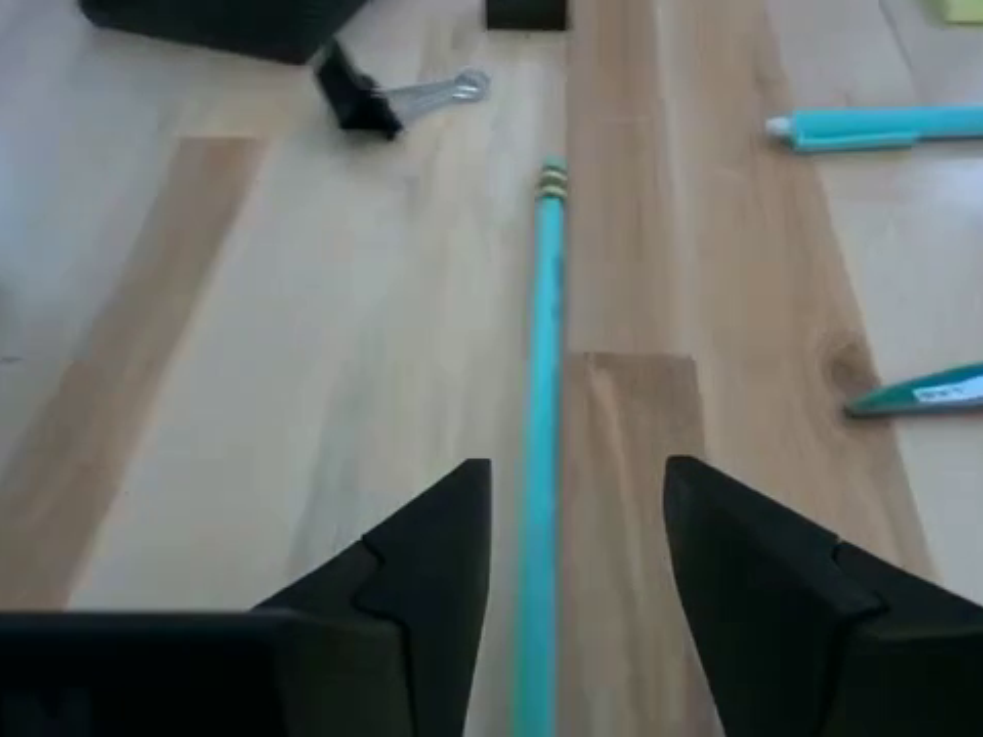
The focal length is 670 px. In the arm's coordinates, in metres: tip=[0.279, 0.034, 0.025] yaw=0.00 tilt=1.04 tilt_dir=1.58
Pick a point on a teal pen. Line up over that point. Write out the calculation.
Teal pen: pixel (816, 132)
Where the gripper would land: (577, 571)
Gap right in the picture: about 0.081 m
Gap up in the picture: about 0.134 m
Picture right, in the arm's axes = (cos(yaw), sin(yaw)) = (cos(0.00), sin(0.00)) = (1.000, 0.000)
Picture up, in the arm's axes = (-sin(yaw), cos(yaw)) = (0.000, 1.000)
Move = gap right * picture right + gap up * picture up = 0.081 * (1.000, 0.000) + 0.134 * (0.000, 1.000) = (0.081, 0.134) m
New position = tip + move = (0.279, 0.034) + (0.081, 0.134) = (0.360, 0.168) m
Distance to move = sqrt(0.081^2 + 0.134^2) = 0.157 m
Already lined up (within 0.02 m)? 0.157 >= 0.02, so no
